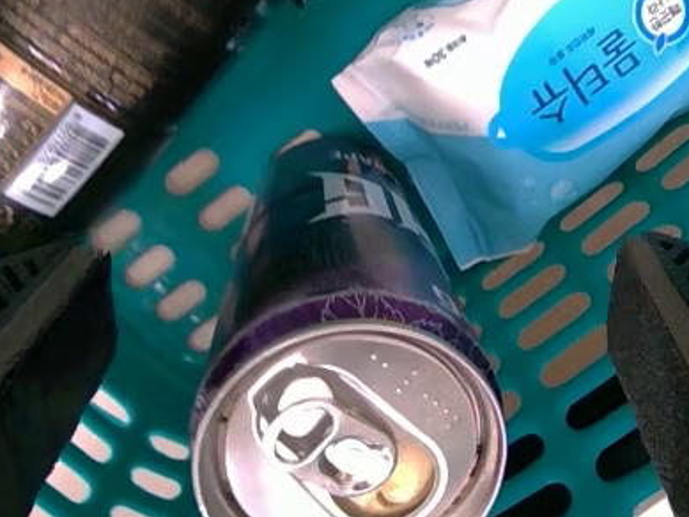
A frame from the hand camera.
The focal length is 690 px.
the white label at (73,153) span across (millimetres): 14
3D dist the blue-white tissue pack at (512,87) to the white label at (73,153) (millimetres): 124
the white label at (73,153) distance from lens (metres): 0.183
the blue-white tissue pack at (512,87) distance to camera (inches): 8.1
